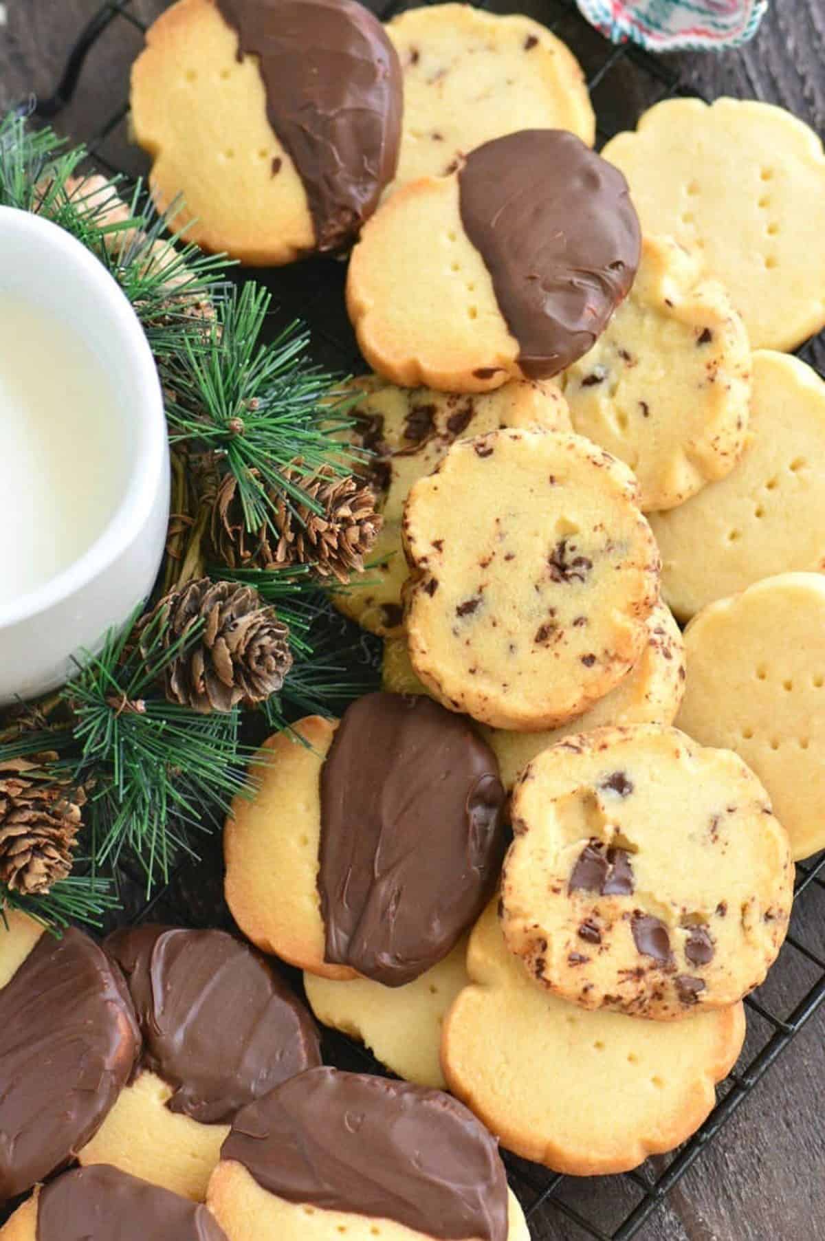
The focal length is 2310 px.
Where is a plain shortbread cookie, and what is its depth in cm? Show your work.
Position in the image: (578, 1069)
Edge pixels: (444, 1026), (710, 1108)
Span in the image = √((710 - 444)² + (1108 - 1026)²) = 278 px
Real span ≈ 5.6 cm
Distance = focal length × real span / span in the image = 2310 × 5.6 / 278 = 46.5 cm
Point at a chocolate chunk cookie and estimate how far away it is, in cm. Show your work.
Position in the image: (526, 577)
Edge pixels: (516, 729), (536, 433)
Span in the image = √((536 - 516)² + (729 - 433)²) = 297 px
Real span ≈ 6.0 cm
Distance = focal length × real span / span in the image = 2310 × 6.0 / 297 = 46.7 cm
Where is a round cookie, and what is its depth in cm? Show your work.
Position in the image: (615, 707)
Edge pixels: (388, 689), (683, 681)
Span in the image = √((683 - 388)² + (689 - 681)²) = 295 px
Real span ≈ 6.0 cm
Distance = focal length × real span / span in the image = 2310 × 6.0 / 295 = 47.0 cm
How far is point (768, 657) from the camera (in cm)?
47.8
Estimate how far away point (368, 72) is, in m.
0.486
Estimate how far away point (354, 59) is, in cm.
48.6
